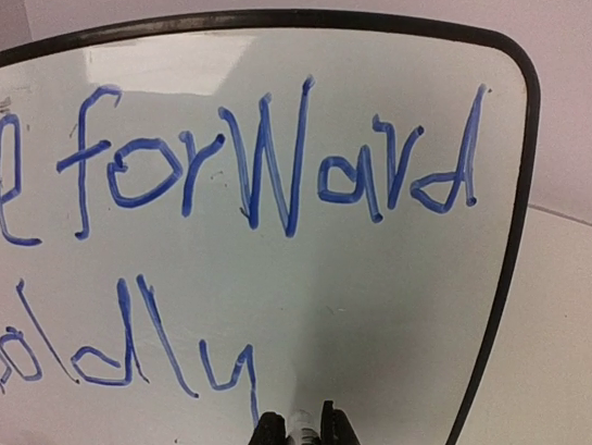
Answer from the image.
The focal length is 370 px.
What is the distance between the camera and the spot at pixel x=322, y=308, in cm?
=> 12.4 centimeters
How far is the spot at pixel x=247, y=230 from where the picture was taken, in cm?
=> 11.3 centimeters
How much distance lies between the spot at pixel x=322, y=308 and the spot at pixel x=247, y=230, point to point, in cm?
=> 3.7 centimeters
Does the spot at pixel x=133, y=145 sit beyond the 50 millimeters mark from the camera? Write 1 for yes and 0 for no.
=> 1
